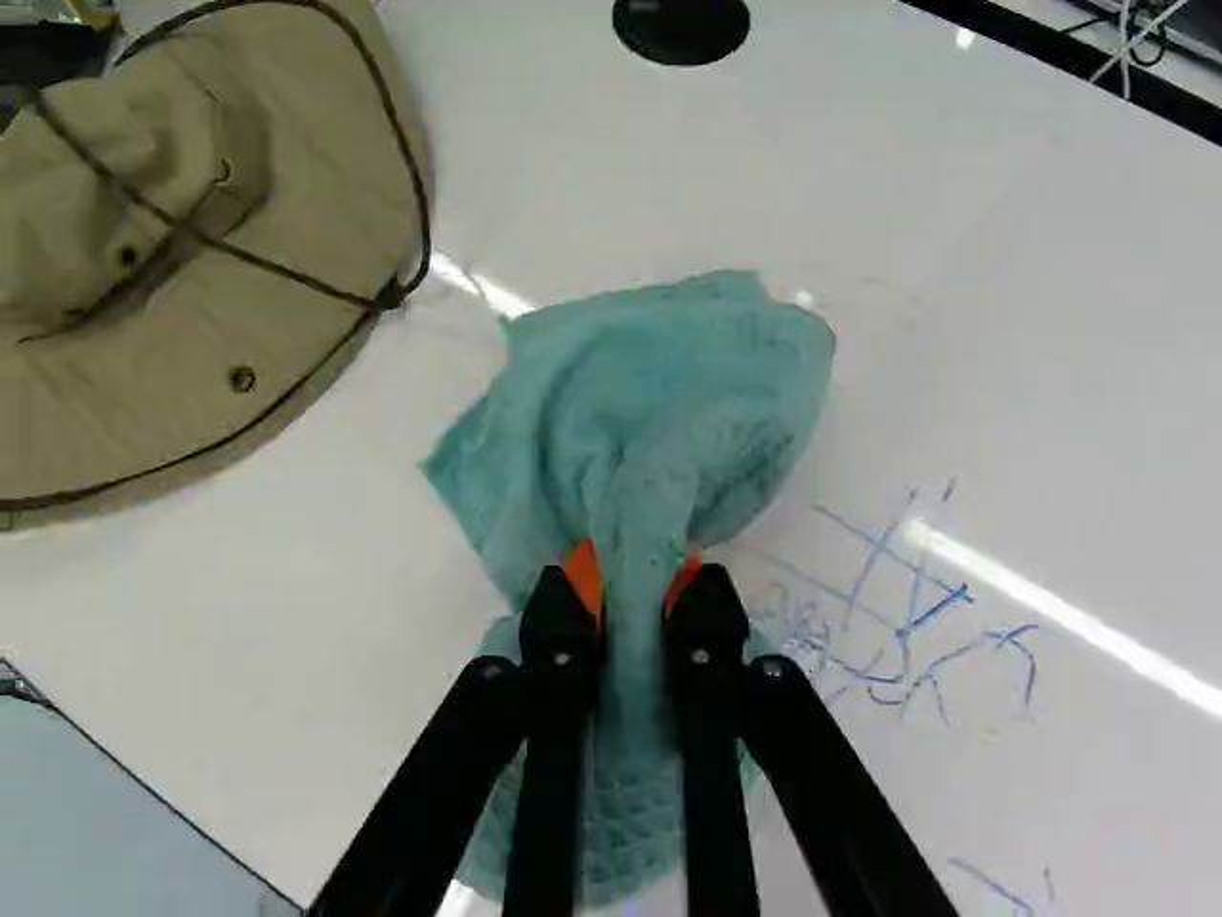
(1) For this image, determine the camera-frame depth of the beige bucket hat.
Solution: 21.4 centimeters.
